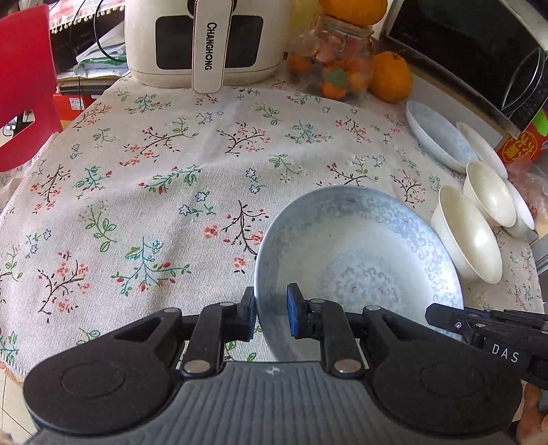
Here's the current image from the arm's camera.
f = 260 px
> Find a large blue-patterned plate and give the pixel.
(x=360, y=260)
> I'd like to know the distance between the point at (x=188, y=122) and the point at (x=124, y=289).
~172 millimetres
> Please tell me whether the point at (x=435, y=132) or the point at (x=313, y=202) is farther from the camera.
the point at (x=435, y=132)
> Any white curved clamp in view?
nope
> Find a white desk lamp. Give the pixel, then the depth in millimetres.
white desk lamp not visible
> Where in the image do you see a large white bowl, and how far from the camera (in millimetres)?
(x=466, y=233), 217 millimetres
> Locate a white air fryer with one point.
(x=206, y=41)
